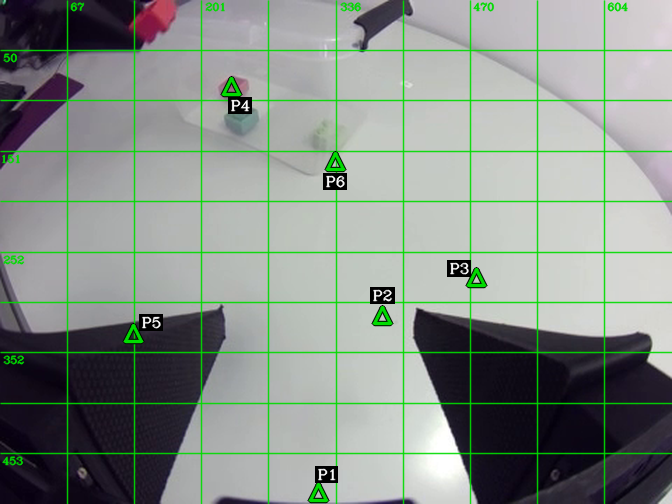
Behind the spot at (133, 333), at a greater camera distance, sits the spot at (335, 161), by 30.0 cm.
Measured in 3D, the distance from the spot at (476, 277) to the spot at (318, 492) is 24.9 cm.
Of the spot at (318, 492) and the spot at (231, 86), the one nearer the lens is the spot at (318, 492).
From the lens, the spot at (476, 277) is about 30.2 cm away.
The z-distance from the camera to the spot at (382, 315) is 28.1 cm.
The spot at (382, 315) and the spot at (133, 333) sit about 24.1 cm from each other.
